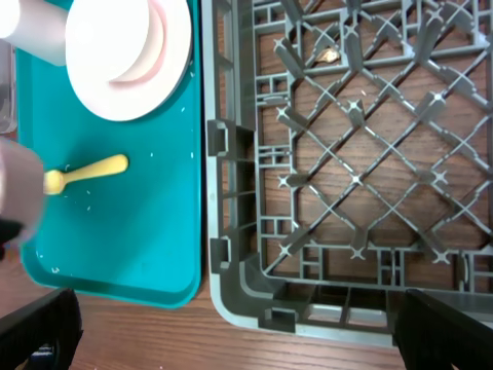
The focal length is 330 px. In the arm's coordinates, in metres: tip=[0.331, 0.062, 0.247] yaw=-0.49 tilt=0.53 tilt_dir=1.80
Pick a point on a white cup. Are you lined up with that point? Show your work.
White cup: at (25, 25)
Going straight down, the gripper lands at: (329, 211)
Offset right in the image ≈ -0.339 m
Offset up in the image ≈ 0.207 m
Image right, in the arm's axes = (cos(yaw), sin(yaw)) = (cos(-0.49), sin(-0.49)) = (0.882, -0.471)
Image up, in the arm's axes = (-sin(yaw), cos(yaw)) = (0.471, 0.882)
Move = offset right * image right + offset up * image up = -0.339 * (0.882, -0.471) + 0.207 * (0.471, 0.882) = (-0.202, 0.342) m
Target = tip + move = (0.331, 0.062) + (-0.202, 0.342) = (0.129, 0.404) m
Length of the move = sqrt((-0.202)^2 + 0.342^2) = 0.397 m
Lined up (within 0.02 m)? 0.397 >= 0.02, so no
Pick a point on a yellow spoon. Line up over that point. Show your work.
Yellow spoon: at (87, 176)
Going straight down, the gripper lands at: (329, 211)
Offset right in the image ≈ -0.309 m
Offset up in the image ≈ 0.031 m
Image right, in the arm's axes = (cos(yaw), sin(yaw)) = (cos(-0.49), sin(-0.49)) = (0.882, -0.471)
Image up, in the arm's axes = (-sin(yaw), cos(yaw)) = (0.471, 0.882)
Move = offset right * image right + offset up * image up = -0.309 * (0.882, -0.471) + 0.031 * (0.471, 0.882) = (-0.258, 0.173) m
Target = tip + move = (0.331, 0.062) + (-0.258, 0.173) = (0.073, 0.235) m
Length of the move = sqrt((-0.258)^2 + 0.173^2) = 0.311 m
Already lined up (within 0.02 m)? 0.311 >= 0.02, so no
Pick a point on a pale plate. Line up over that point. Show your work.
Pale plate: at (173, 76)
Going straight down, the gripper lands at: (329, 211)
Offset right in the image ≈ -0.173 m
Offset up in the image ≈ 0.144 m
Image right, in the arm's axes = (cos(yaw), sin(yaw)) = (cos(-0.49), sin(-0.49)) = (0.882, -0.471)
Image up, in the arm's axes = (-sin(yaw), cos(yaw)) = (0.471, 0.882)
Move = offset right * image right + offset up * image up = -0.173 * (0.882, -0.471) + 0.144 * (0.471, 0.882) = (-0.085, 0.208) m
Target = tip + move = (0.331, 0.062) + (-0.085, 0.208) = (0.246, 0.270) m
Length of the move = sqrt((-0.085)^2 + 0.208^2) = 0.225 m
Already lined up (within 0.02 m)? 0.225 >= 0.02, so no
